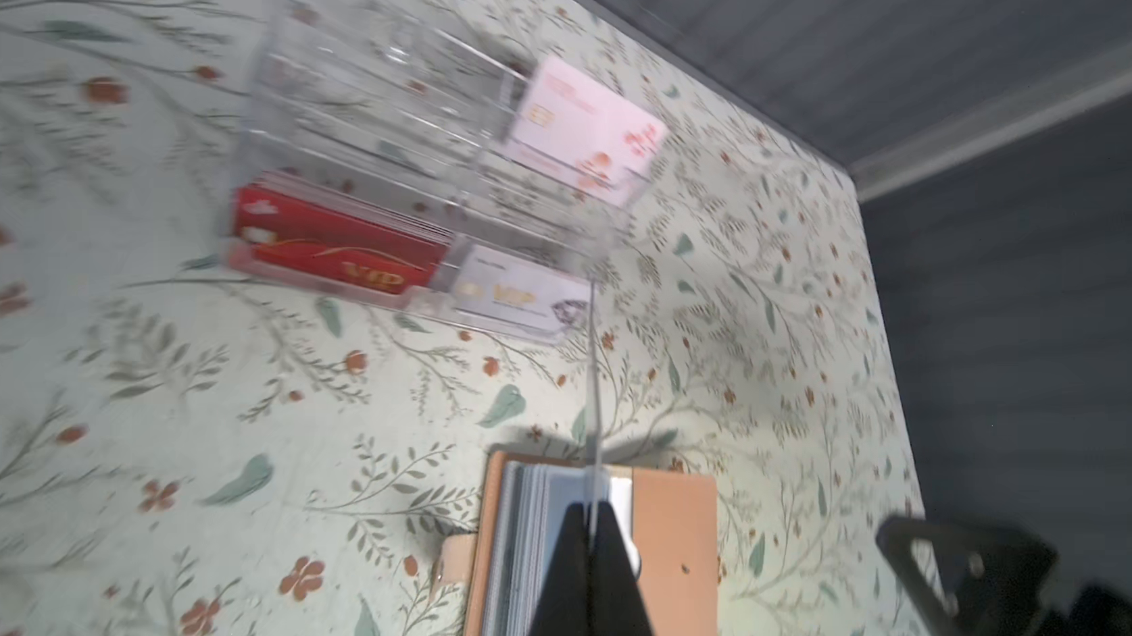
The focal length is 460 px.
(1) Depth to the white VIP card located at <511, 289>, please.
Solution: around 27.2 cm
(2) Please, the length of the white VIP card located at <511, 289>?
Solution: around 8.4 cm
